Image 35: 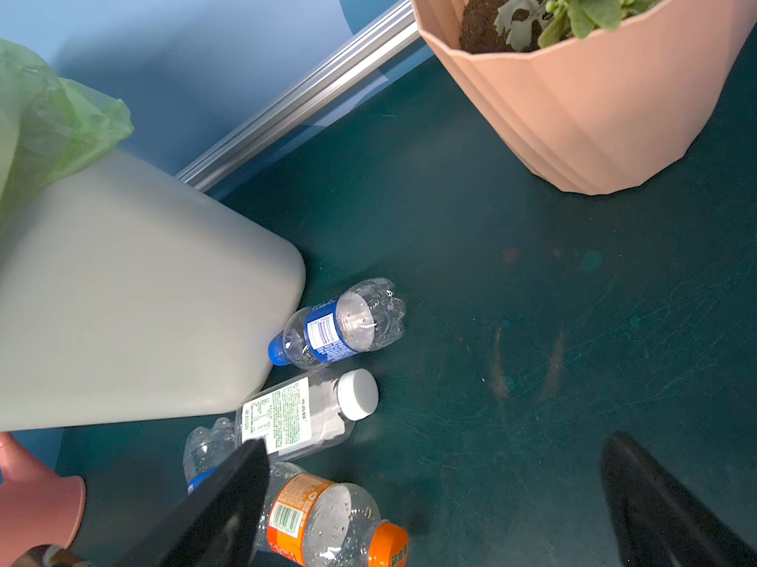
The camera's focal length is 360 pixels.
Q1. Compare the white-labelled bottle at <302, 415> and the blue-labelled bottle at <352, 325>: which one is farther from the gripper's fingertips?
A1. white-labelled bottle

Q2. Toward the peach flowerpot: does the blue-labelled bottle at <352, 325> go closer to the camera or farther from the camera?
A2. closer

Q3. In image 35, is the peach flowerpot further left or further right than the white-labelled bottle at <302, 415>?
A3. right

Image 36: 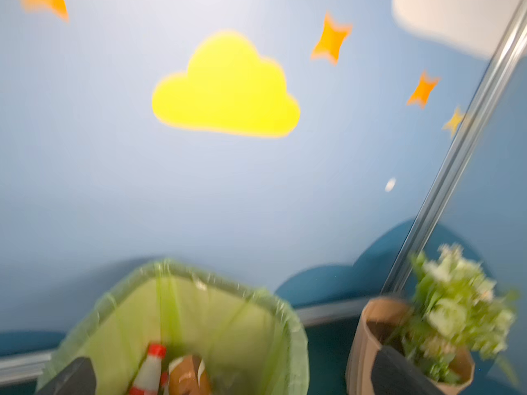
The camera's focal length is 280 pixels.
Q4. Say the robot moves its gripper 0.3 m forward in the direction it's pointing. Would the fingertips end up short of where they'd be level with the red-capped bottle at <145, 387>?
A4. nope

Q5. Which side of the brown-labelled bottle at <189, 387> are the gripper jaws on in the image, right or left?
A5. right

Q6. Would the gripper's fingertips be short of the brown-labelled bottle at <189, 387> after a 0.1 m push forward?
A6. yep

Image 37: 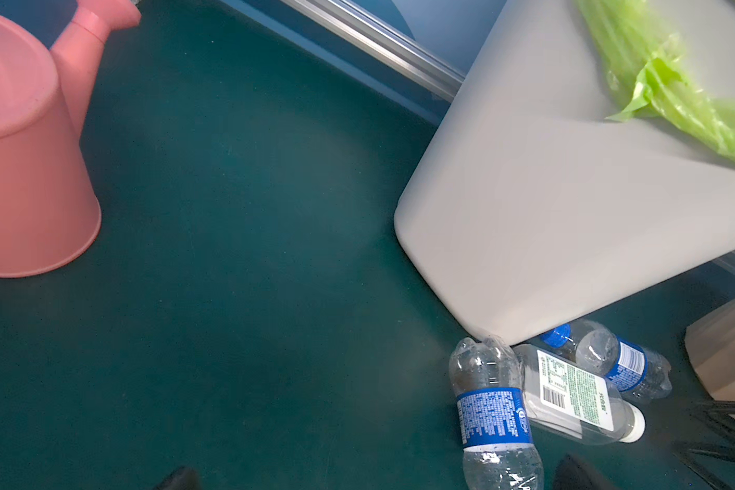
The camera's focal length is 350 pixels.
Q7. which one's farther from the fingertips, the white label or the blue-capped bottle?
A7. white label

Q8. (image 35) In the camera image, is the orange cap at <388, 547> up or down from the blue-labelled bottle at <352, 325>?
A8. down

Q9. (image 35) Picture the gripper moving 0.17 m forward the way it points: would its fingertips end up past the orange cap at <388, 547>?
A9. yep

